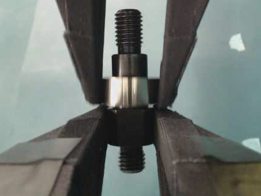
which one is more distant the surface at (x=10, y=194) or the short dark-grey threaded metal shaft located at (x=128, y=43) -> short dark-grey threaded metal shaft located at (x=128, y=43)
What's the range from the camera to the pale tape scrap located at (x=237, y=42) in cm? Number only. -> 29.9
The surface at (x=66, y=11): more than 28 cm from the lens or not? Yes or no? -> No
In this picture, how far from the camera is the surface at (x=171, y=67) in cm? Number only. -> 12.8
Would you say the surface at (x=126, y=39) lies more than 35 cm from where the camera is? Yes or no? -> No
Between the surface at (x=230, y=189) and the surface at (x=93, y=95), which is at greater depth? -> surface at (x=93, y=95)
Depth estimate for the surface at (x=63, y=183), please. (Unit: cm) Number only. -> 7.3
